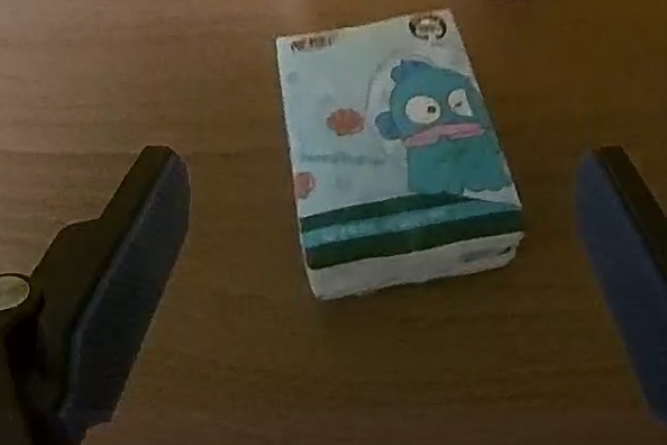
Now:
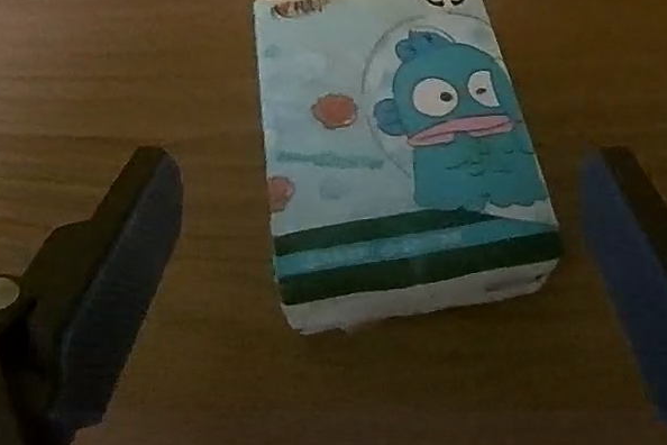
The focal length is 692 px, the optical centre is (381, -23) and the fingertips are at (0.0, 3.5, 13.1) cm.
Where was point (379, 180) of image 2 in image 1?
[381, 173]
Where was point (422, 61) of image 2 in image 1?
[412, 82]
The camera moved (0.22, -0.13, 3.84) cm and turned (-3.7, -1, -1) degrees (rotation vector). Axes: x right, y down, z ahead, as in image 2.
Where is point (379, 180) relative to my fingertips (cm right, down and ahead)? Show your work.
Same point in image 1: (381, 173)
Lens distortion: small
Without the rotation = (381, 173) rotated by (3.7, 1, 1) degrees = (390, 126)
Shift in y = 126 − 180 = -54 px
Pixels from centre = 126 − (-23) = 149 px
Depth = (focal length × move down − pixels from centre × move ahead) ÷ shift = (692 × (-0.13) − 149 × 3.84) ÷ (-54) = (-89.96 − 572.16) ÷ (-54) = -662.12 ÷ (-54) = 12.3 cm
Right of the camera = (x − centre x) × depth ÷ focal length = (379 − 381) × 12.3 ÷ 692 = 0.0 cm
Down from the camera = (y − centre y) × depth ÷ focal length = (180 − (-23)) × 12.3 ÷ 692 = 3.6 cm
From the fingertips = (right, down, depth) − fingertips = (0.0, 3.6, 12.3) − (0.0, 3.5, 13.1) = (0.0, 0.1, -0.8) cm
Would closing now pinch that exact spot? yes
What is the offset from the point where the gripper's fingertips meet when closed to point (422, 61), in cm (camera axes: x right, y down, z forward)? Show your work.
Same point in image 1: (412, 82)
Lens distortion: small
Without the rotation = (412, 82) rotated by (3.7, 1, 1) degrees = (422, 37)
Shift in y = 37 − 61 = -24 px
Pixels from centre = 37 − (-23) = 60 px
Depth = (focal length × move down − pixels from centre × move ahead) ÷ shift = (692 × (-0.13) − 60 × 3.84) ÷ (-24) = (-89.96 − 230.4) ÷ (-24) = -320.36 ÷ (-24) = 13.3 cm
Right of the camera = (x − centre x) × depth ÷ focal length = (422 − 381) × 13.3 ÷ 692 = 0.8 cm
Down from the camera = (y − centre y) × depth ÷ focal length = (61 − (-23)) × 13.3 ÷ 692 = 1.6 cm
From the fingertips = (right, down, depth) − fingertips = (0.8, 1.6, 13.3) − (0.0, 3.5, 13.1) = (0.8, -1.9, 0.2) cm
Would closing now pinch that exact spot? maybe
